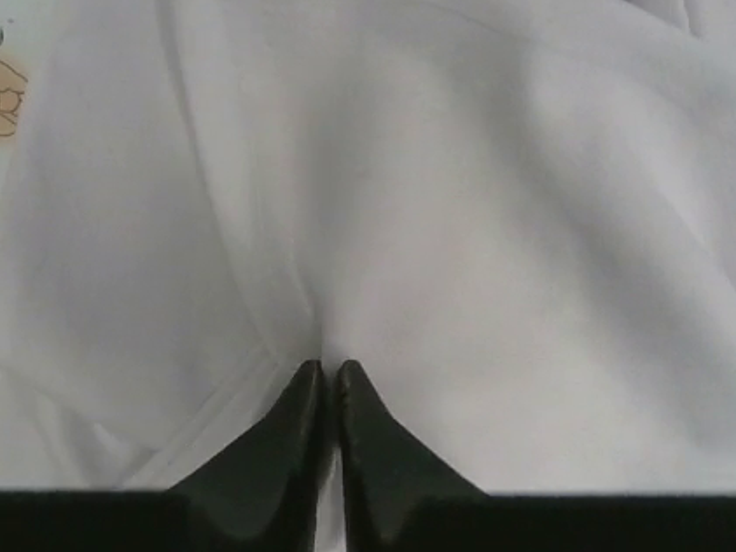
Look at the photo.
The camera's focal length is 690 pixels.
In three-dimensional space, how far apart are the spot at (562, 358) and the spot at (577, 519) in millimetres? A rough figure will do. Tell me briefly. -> 131 millimetres
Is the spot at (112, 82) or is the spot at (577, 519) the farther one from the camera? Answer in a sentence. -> That would be the spot at (112, 82).
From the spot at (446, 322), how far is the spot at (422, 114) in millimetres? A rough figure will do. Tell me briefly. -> Looks like 46 millimetres.
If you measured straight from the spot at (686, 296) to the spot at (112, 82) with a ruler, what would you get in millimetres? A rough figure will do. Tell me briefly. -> Just about 129 millimetres.
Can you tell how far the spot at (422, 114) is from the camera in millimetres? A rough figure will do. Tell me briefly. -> 141 millimetres from the camera.
